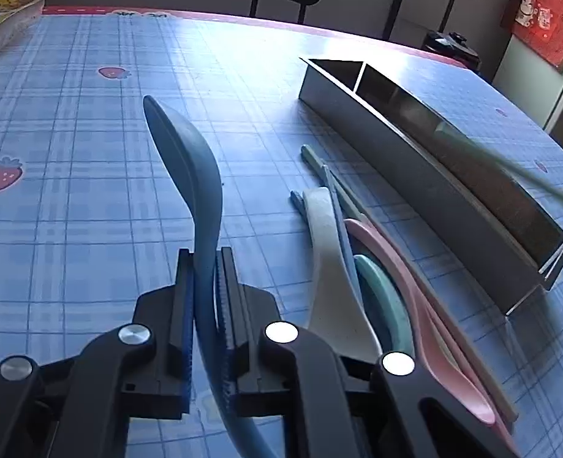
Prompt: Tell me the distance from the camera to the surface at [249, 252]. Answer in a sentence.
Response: Relative to the camera, the surface at [249, 252] sits at a depth of 20.2 cm.

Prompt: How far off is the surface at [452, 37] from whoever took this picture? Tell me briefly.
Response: The depth of the surface at [452, 37] is 129.6 cm.

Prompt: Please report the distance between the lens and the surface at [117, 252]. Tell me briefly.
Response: The depth of the surface at [117, 252] is 17.4 cm.

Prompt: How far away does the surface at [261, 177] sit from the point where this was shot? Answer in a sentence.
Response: The surface at [261, 177] appears at a camera distance of 24.9 cm.

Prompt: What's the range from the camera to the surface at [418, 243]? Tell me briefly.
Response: The surface at [418, 243] is at a depth of 25.0 cm.

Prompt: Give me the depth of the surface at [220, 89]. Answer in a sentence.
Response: The range from the camera to the surface at [220, 89] is 31.9 cm.

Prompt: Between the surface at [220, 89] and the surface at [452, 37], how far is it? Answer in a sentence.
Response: The 3D distance between the surface at [452, 37] and the surface at [220, 89] comes to 139.7 cm.

